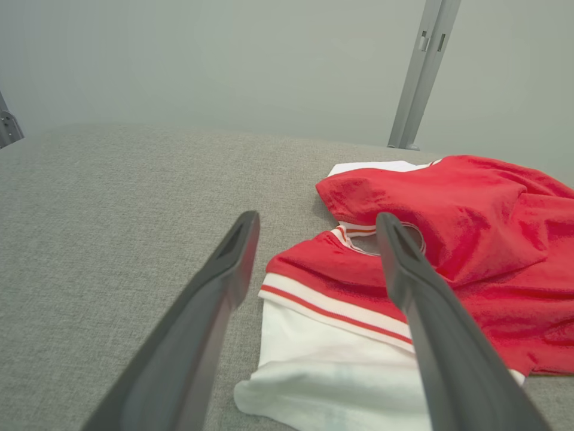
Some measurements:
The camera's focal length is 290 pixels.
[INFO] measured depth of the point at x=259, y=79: 66.2 centimetres
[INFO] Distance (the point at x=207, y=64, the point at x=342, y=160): 46.7 centimetres
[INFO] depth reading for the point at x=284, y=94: 67.6 centimetres
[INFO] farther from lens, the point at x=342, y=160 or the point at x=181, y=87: the point at x=181, y=87
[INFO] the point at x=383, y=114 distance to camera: 68.6 centimetres
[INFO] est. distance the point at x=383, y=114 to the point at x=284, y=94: 24.4 centimetres
